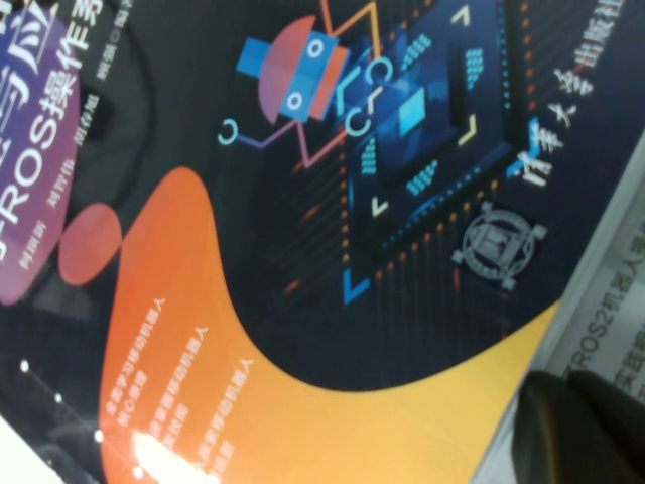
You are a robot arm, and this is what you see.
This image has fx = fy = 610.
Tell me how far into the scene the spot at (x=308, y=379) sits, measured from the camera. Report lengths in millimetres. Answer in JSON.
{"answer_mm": 139}
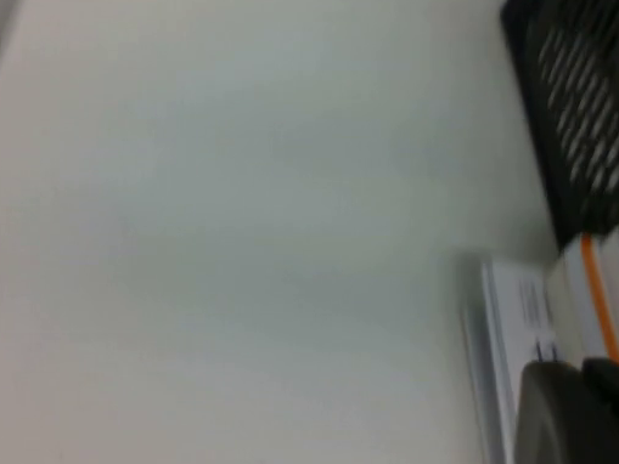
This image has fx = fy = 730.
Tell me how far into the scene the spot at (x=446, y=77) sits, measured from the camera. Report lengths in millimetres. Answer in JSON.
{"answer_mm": 582}
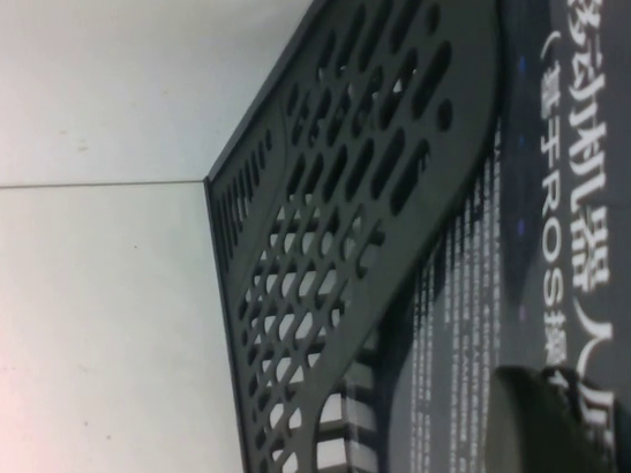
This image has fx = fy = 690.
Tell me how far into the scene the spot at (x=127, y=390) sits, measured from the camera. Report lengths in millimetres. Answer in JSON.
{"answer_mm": 395}
